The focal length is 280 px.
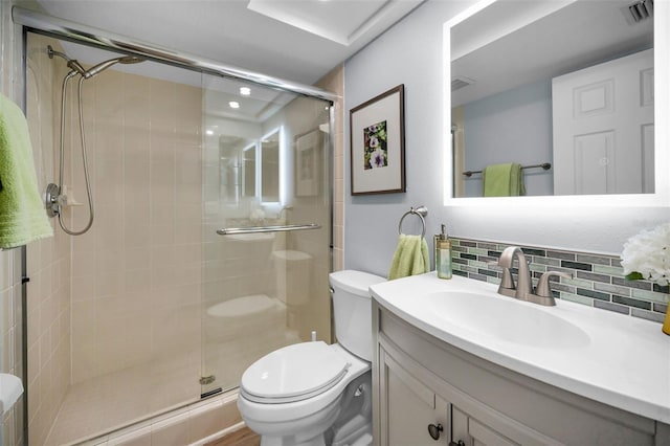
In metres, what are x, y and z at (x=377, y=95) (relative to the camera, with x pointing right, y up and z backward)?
(0.25, 0.74, -1.60)

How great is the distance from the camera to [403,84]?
1.43m

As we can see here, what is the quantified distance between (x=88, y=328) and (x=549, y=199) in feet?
8.91

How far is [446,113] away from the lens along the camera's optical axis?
1.23 m

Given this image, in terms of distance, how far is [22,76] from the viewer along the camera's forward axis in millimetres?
1171

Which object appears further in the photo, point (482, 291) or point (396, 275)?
point (396, 275)

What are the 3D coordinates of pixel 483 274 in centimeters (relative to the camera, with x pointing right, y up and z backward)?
(60, -21, -112)

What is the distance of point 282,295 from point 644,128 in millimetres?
1863

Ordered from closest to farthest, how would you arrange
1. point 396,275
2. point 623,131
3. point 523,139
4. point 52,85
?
point 623,131, point 523,139, point 396,275, point 52,85

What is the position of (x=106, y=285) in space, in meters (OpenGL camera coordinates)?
(-1.61, -0.44, -1.94)

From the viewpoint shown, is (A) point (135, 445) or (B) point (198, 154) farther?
(B) point (198, 154)

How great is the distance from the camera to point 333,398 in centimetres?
117

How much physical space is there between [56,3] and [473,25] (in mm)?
1890

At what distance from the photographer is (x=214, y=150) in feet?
5.47

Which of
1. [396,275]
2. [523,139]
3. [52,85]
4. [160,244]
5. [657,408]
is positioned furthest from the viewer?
[160,244]

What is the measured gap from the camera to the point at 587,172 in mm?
855

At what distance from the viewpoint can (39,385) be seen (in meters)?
1.34

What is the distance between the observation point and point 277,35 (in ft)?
5.10

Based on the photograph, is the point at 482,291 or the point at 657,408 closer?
the point at 657,408

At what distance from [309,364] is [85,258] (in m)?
1.75

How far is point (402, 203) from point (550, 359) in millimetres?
1009

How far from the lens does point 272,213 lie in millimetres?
1812

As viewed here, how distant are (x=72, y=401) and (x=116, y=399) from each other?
0.83ft
